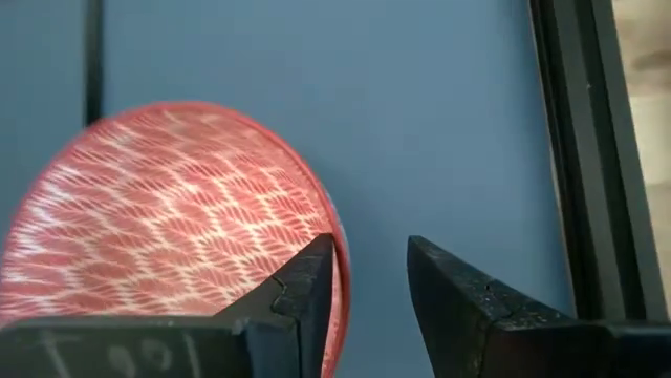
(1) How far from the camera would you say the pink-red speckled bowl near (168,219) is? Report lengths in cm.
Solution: ~15.3 centimeters
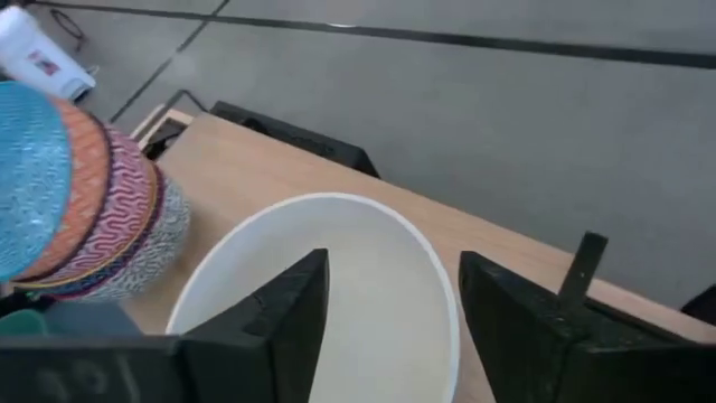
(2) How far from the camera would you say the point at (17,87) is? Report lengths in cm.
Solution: ~22.5 centimeters
